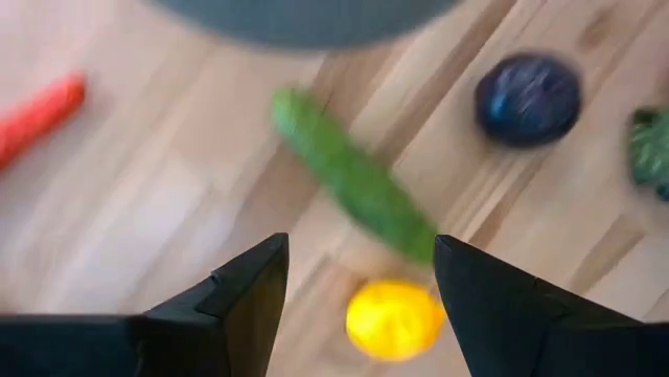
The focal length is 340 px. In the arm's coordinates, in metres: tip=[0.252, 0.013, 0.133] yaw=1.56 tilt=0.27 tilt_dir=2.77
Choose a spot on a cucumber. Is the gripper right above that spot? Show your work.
Cucumber: at (355, 189)
Spot straight below the gripper: (334, 201)
Gap right in the image ≈ 0.014 m
Gap up in the image ≈ 0.009 m
Image right, in the arm's axes = (cos(yaw), sin(yaw)) = (cos(1.56), sin(1.56)) = (0.011, 1.000)
Image up, in the arm's axes = (-sin(yaw), cos(yaw)) = (-1.000, 0.011)
Move = gap right × image right + gap up × image up = 0.014 × (0.011, 1.000) + 0.009 × (-1.000, 0.011) = (-0.009, 0.014) m
Target = tip + move = (0.252, 0.013) + (-0.009, 0.014) = (0.243, 0.027) m
Length of the move = √((-0.009)² + 0.014²) = 0.017 m
Lined up (within 0.02 m)? 0.017 < 0.02, so yes
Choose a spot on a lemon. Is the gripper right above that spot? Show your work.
Lemon: at (392, 316)
Spot straight below the gripper: (334, 201)
Gap right in the image ≈ 0.038 m
Gap up in the image ≈ -0.078 m
Image right, in the arm's axes = (cos(yaw), sin(yaw)) = (cos(1.56), sin(1.56)) = (0.011, 1.000)
Image up, in the arm's axes = (-sin(yaw), cos(yaw)) = (-1.000, 0.011)
Move = gap right × image right + gap up × image up = 0.038 × (0.011, 1.000) + (-0.078) × (-1.000, 0.011) = (0.078, 0.037) m
Target = tip + move = (0.252, 0.013) + (0.078, 0.037) = (0.330, 0.050) m
Length of the move = √(0.078² + 0.037²) = 0.086 m
Lined up (within 0.02 m)? 0.086 ≥ 0.02, so no
